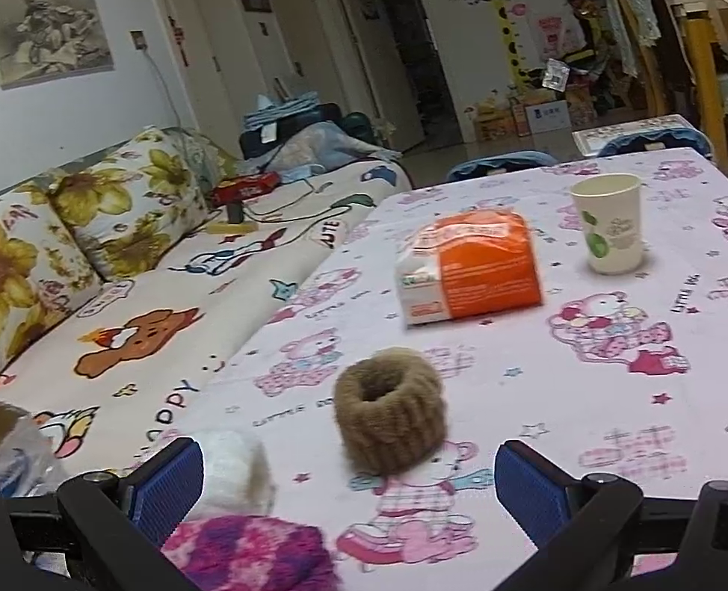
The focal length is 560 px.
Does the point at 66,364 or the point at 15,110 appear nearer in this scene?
the point at 66,364

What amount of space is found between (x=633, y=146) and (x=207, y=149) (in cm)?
145.4

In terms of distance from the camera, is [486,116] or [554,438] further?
[486,116]

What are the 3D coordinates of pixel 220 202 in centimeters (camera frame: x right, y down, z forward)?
(-48.0, -31.5, 179.7)

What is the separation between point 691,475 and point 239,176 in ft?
6.05

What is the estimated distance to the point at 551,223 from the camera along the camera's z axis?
59.2 centimetres

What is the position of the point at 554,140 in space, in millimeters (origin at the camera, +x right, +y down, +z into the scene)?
(1185, -970, 3220)

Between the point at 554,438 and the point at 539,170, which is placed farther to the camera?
the point at 539,170

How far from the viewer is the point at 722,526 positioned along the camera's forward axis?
0.07 m

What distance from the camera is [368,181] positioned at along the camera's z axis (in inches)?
61.84

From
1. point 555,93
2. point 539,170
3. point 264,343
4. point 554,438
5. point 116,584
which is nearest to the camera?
point 116,584

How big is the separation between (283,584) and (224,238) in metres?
1.28

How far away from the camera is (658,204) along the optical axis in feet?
1.81

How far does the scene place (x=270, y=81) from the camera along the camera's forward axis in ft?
9.30

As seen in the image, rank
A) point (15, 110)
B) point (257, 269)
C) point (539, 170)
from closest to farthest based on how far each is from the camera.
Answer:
point (539, 170), point (257, 269), point (15, 110)

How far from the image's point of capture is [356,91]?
12.024ft

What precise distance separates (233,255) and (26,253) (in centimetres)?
46.8

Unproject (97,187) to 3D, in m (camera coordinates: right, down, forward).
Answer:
(-0.683, -0.282, 1.291)

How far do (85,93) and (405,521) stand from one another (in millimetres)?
1809

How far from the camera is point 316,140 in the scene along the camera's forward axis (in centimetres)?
181.3

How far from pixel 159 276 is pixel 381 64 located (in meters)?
3.30

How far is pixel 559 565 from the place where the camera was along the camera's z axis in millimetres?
63

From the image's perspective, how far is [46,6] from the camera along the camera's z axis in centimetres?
141.5
